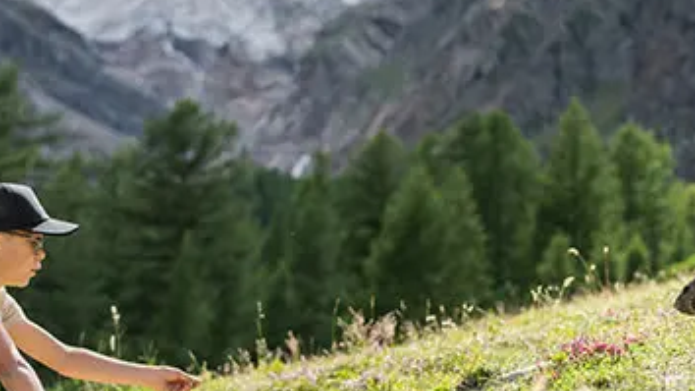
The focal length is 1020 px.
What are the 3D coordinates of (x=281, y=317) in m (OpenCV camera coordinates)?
(-2.36, 4.36, 36.75)

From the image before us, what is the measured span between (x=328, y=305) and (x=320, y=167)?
17.4m

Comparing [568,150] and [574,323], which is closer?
[574,323]

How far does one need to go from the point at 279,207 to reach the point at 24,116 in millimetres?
29829

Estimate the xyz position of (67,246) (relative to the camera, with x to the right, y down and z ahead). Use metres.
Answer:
(-11.51, 2.10, 42.09)

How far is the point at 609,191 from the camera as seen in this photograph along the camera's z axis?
4324 cm

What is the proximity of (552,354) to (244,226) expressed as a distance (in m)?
33.7

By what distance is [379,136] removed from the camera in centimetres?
4505

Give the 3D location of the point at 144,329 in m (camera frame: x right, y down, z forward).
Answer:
(-7.77, 5.10, 39.15)

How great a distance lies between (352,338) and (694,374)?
453cm

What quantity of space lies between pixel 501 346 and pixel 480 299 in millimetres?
23899

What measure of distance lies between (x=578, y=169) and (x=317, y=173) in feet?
43.6

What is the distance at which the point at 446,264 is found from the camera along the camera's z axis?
33455 mm

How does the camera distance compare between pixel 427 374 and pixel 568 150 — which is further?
pixel 568 150

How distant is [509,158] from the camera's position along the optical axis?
47.0 m

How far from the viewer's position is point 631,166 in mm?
49470

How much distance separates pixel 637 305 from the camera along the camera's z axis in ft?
32.5

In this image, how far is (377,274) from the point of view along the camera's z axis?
3316cm

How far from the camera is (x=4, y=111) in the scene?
44821 mm

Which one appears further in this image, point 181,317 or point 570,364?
point 181,317

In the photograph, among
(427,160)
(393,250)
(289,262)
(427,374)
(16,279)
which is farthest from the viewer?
(427,160)

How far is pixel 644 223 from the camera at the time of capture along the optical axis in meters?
47.5

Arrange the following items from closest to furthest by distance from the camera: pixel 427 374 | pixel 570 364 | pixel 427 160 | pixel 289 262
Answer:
pixel 570 364 < pixel 427 374 < pixel 289 262 < pixel 427 160
